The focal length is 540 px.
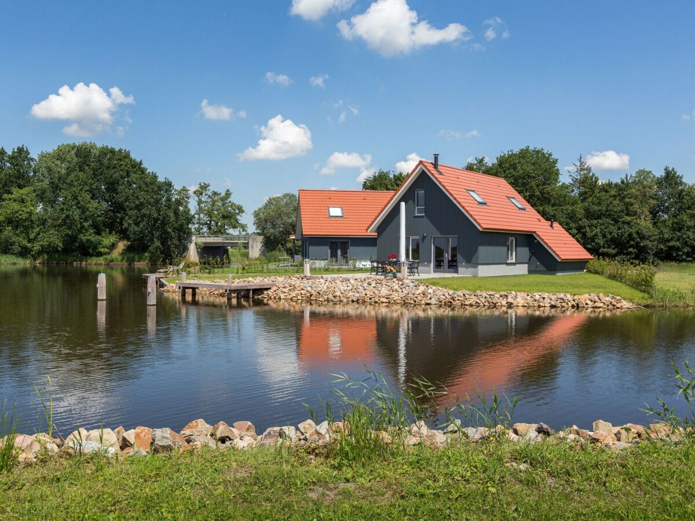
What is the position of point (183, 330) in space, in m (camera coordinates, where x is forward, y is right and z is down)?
(18.97, -5.72, 2.45)

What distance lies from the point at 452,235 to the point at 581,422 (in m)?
22.9

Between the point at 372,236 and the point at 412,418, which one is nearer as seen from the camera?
the point at 412,418

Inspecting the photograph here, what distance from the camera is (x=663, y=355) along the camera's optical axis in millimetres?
14469

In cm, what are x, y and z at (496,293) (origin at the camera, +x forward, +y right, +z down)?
(2527, 689, 152)

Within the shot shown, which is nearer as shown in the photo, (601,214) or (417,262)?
(417,262)

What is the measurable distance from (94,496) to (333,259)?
120 feet

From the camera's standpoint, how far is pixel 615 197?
161 feet

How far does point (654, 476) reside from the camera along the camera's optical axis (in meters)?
5.54

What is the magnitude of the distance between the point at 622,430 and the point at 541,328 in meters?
11.5

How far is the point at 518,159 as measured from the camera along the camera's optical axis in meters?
50.8

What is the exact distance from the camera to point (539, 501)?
5090mm

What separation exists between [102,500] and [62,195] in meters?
74.6

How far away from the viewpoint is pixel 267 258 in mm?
48000

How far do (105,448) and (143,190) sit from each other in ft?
221

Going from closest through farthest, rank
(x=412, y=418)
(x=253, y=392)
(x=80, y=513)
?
(x=80, y=513)
(x=412, y=418)
(x=253, y=392)

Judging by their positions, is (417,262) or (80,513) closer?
(80,513)

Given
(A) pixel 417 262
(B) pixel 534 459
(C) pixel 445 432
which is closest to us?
(B) pixel 534 459

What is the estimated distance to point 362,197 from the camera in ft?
149

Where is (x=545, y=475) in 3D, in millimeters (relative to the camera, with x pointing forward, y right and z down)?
(5719, 2077, 2259)

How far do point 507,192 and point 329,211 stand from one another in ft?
45.5

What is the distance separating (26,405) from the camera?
32.9 feet

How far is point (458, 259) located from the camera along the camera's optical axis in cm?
3144
